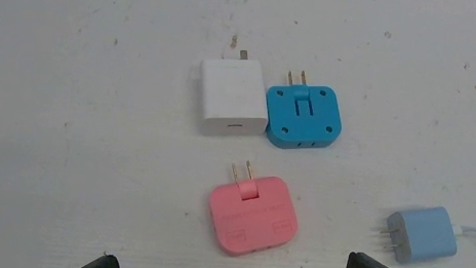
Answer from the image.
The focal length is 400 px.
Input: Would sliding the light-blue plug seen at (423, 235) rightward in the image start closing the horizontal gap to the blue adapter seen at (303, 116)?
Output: no
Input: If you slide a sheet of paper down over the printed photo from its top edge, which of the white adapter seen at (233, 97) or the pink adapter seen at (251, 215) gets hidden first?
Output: the white adapter
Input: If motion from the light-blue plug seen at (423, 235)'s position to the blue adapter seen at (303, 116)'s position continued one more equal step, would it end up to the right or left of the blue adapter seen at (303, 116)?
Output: left
